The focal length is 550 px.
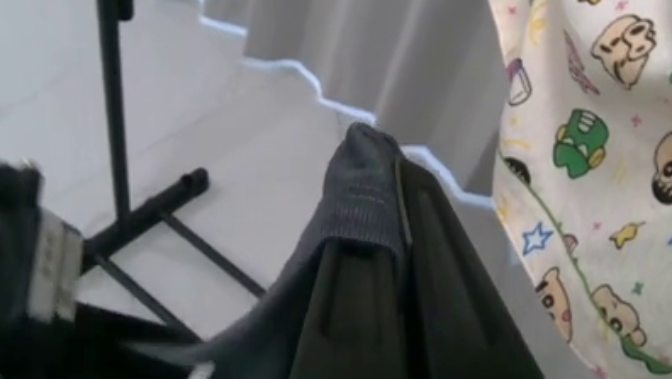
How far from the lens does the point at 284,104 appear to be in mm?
1346

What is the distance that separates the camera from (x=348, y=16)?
1238 mm

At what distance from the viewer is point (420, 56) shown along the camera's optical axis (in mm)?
1178

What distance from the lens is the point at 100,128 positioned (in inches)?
45.57

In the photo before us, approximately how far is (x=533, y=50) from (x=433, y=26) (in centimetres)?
72.9

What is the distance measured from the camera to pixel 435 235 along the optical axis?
94 millimetres

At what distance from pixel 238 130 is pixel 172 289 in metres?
0.434

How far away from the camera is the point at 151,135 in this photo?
3.858ft

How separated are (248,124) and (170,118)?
0.172m

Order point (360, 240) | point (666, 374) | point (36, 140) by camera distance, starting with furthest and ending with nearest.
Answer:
point (36, 140)
point (666, 374)
point (360, 240)

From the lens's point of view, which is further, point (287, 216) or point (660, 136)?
point (287, 216)

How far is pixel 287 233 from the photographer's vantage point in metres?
1.090

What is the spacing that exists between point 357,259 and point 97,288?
0.930 meters

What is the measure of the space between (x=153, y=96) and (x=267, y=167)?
32.0 cm

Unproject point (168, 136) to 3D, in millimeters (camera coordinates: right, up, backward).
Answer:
(-358, 113, -1185)

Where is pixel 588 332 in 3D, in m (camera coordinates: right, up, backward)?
(0.163, -0.092, -0.356)

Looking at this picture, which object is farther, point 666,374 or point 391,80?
point 391,80

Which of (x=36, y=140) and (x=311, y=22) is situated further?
(x=311, y=22)

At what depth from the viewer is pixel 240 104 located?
1310 mm

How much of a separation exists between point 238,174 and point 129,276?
32.0cm

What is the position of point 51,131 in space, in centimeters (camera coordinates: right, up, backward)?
(-57.6, 11.7, -111.9)

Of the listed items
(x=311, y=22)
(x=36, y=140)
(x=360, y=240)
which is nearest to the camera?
(x=360, y=240)

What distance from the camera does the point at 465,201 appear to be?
126.3cm
